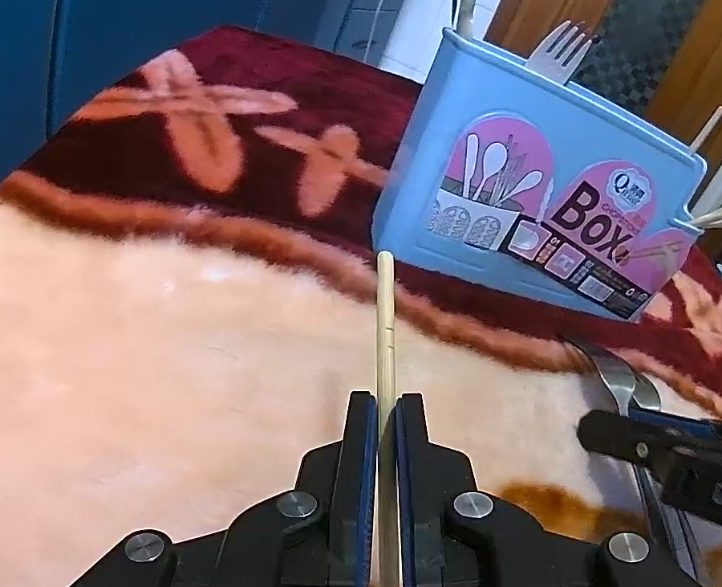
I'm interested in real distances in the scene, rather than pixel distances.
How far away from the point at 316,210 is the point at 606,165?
15.1cm

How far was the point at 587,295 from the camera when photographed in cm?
26.9

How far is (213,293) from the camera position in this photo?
0.629 ft

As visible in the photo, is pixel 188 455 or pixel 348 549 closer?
pixel 348 549

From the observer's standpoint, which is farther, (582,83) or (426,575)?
(582,83)

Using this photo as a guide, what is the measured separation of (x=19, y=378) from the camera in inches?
5.32

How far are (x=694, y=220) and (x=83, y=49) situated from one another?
0.724 metres

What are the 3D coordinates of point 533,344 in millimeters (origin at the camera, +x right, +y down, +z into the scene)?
(84, 25, 233)

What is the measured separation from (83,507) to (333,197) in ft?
0.674

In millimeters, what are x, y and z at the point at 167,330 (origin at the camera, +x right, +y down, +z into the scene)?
(-71, 14, 171)

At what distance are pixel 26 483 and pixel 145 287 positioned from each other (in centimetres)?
9.1

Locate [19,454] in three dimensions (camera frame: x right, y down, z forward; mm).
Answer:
(-104, 49, 118)

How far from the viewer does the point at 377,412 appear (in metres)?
0.119

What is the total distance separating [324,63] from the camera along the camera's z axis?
0.451 metres

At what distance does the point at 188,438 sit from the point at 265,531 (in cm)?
8.1

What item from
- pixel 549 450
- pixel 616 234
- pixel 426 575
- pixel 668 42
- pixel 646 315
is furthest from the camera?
pixel 668 42

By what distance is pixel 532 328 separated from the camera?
244 mm

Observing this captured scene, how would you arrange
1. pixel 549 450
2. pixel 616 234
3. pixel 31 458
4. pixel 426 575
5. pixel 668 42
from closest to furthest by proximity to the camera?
pixel 426 575
pixel 31 458
pixel 549 450
pixel 616 234
pixel 668 42

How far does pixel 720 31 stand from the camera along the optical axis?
1021 mm

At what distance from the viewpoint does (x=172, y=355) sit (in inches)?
6.48

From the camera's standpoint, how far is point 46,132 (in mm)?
577

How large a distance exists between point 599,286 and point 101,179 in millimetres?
278

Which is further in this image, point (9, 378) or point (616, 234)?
point (616, 234)
